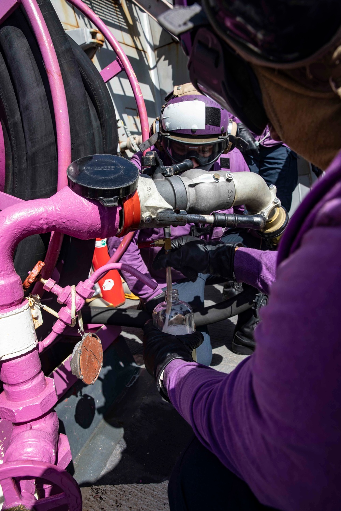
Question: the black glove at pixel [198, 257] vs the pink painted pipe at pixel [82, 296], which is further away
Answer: the black glove

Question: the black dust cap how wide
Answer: 12.6 centimeters

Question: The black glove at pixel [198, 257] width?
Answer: 10.6 centimeters

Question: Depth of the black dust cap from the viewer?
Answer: 69.7 centimeters

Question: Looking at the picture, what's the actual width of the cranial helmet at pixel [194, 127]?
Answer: 22.8 centimeters

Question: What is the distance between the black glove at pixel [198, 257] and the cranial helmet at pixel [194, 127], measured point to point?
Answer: 37.9 centimeters

